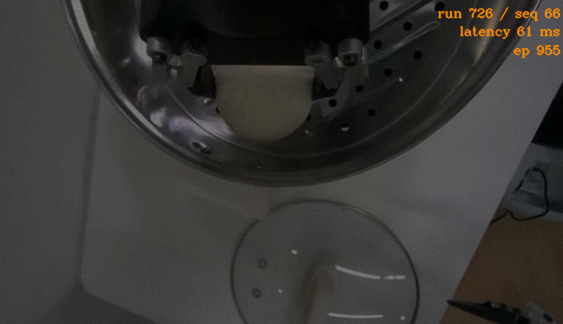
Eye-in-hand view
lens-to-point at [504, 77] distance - 34 centimeters
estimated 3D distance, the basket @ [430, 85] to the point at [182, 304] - 50 centimeters
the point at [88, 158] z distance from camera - 47 centimeters
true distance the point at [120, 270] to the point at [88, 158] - 21 centimeters
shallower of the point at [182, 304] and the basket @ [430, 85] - the basket @ [430, 85]
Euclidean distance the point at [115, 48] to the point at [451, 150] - 39 centimeters
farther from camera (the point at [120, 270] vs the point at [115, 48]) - the point at [120, 270]
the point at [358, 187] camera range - 40 centimeters
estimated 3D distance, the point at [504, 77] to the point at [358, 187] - 22 centimeters
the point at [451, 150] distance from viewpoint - 36 centimeters
